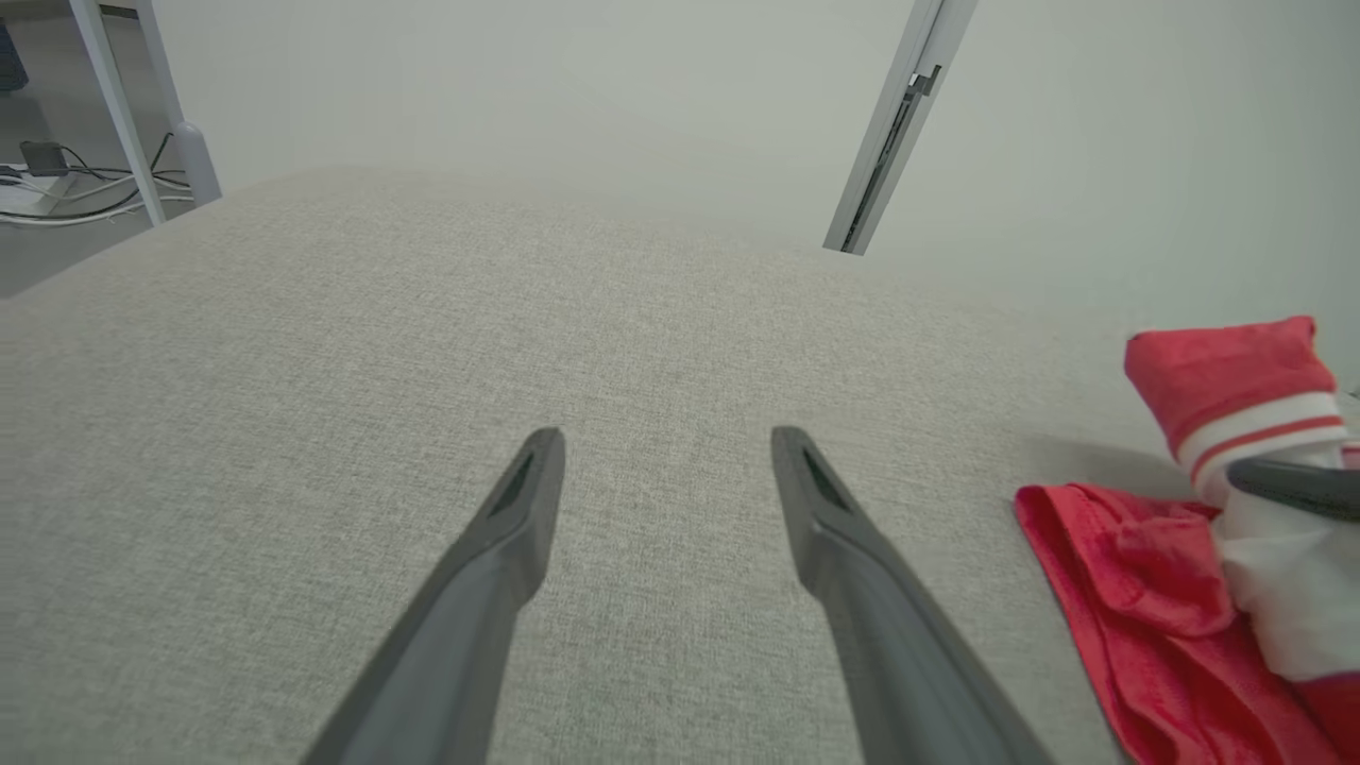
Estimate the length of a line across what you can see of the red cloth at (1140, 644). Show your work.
Real size ~ 5.1 cm
Edge pixels: (1087, 671), (1229, 601)
Apparent size = sqrt((1229 - 1087)**2 + (671 - 601)**2) = 158 px
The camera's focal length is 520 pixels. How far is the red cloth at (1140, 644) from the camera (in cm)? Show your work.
Depth = focal length * real size / apparent size = 520 * 5.1 / 158 = 16.8 cm
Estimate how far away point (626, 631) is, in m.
0.159
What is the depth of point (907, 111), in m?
0.697
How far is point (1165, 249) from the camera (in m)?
0.767
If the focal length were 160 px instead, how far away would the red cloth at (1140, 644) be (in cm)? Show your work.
Depth = focal length * real size / apparent size = 160 * 5.1 / 158 = 5.2 cm
